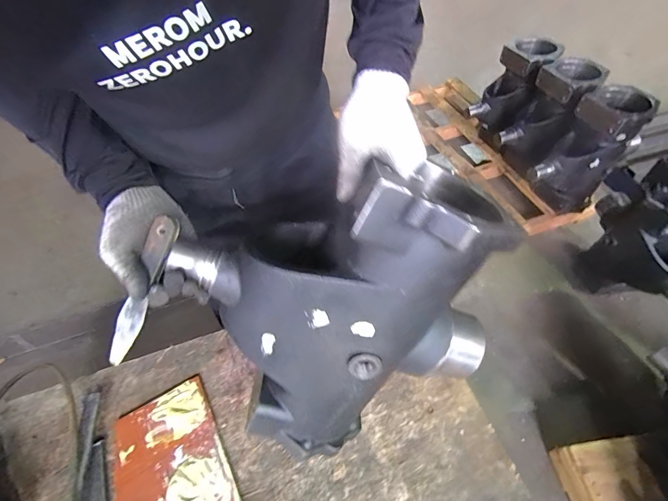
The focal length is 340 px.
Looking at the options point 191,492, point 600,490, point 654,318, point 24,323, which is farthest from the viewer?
point 24,323

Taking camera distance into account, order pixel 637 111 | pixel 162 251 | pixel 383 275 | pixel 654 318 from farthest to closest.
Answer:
pixel 654 318 > pixel 637 111 > pixel 162 251 > pixel 383 275

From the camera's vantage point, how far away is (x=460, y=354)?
1.549ft

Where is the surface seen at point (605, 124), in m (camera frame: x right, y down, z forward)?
(0.855, -0.396, 1.083)

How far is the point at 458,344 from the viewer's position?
474 millimetres

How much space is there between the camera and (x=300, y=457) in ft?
1.587

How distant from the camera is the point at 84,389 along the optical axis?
653 millimetres

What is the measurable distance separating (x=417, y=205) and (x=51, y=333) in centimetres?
158.6

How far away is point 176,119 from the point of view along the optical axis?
1.246 ft

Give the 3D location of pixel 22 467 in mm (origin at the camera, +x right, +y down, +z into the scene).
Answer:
(-537, 374, 592)

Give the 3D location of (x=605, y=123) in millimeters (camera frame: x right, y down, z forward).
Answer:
(855, -401, 1081)

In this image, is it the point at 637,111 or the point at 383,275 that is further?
the point at 637,111

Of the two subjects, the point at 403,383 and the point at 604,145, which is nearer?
the point at 403,383

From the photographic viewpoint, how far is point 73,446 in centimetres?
58.2

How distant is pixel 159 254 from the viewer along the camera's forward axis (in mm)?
395

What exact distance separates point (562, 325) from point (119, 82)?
1354mm

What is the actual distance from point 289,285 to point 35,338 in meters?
1.457

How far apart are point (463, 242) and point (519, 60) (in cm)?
140.3

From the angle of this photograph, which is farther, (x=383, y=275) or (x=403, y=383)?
(x=403, y=383)

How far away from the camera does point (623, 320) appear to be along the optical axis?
3.838 ft

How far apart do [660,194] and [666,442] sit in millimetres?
632

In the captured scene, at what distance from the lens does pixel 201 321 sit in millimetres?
1299

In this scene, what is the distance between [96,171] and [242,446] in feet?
1.576
